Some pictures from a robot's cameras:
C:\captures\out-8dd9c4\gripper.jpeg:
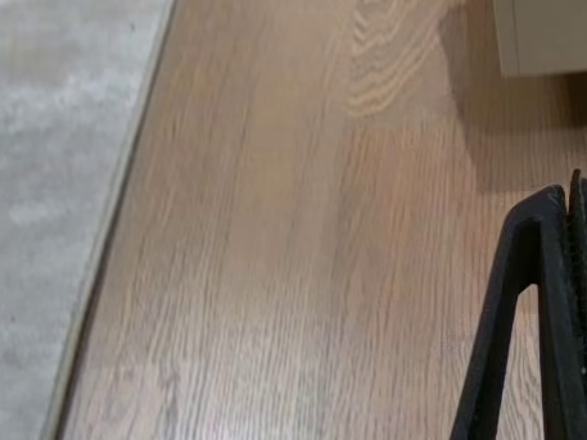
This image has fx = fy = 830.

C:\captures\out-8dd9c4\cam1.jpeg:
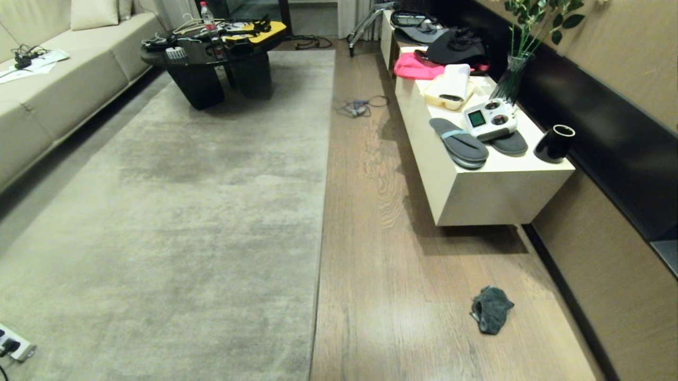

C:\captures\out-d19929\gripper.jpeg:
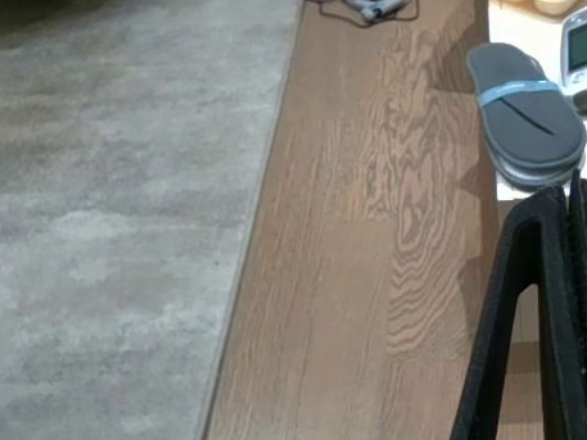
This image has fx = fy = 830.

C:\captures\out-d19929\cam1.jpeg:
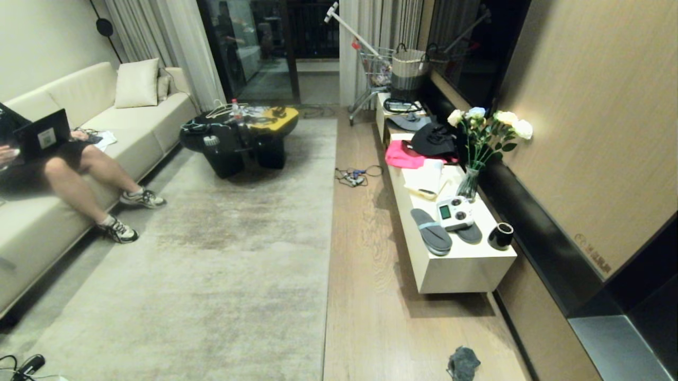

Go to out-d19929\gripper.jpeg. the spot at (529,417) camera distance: 117.1 cm
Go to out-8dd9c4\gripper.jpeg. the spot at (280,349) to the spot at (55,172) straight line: 39.4 cm
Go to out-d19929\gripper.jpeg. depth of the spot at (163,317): 145.6 cm
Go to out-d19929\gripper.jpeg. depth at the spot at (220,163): 169.6 cm
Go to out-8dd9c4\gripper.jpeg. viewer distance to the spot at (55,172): 109.3 cm
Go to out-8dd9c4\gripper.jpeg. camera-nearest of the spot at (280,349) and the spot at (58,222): The spot at (280,349)
